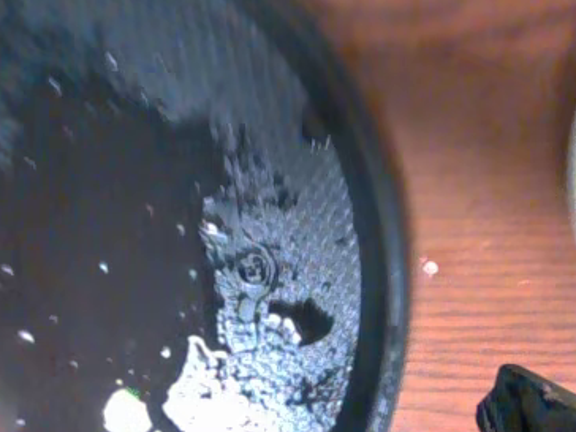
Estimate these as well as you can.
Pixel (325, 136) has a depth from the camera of 23.0 cm.
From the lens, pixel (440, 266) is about 23.0 cm away.
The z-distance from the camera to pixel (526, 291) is 23.0 cm.
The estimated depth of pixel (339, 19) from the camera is 23.3 cm.
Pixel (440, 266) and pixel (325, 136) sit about 7.5 cm from each other.
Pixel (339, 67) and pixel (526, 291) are 12.5 cm apart.
